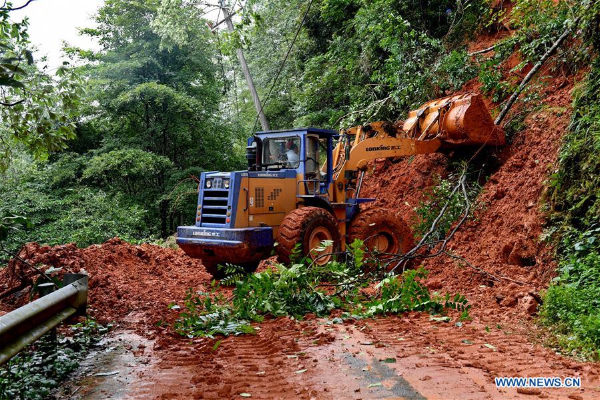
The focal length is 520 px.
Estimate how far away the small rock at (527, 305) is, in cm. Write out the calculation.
Edge pixels: (518, 304), (538, 304)
Actual size ≈ 24.8 cm
Apparent size = 538 − 518 = 20 px
Distance from the camera = focal length × actual size / apparent size = 520 × 24.8 / 20 = 644.8 cm
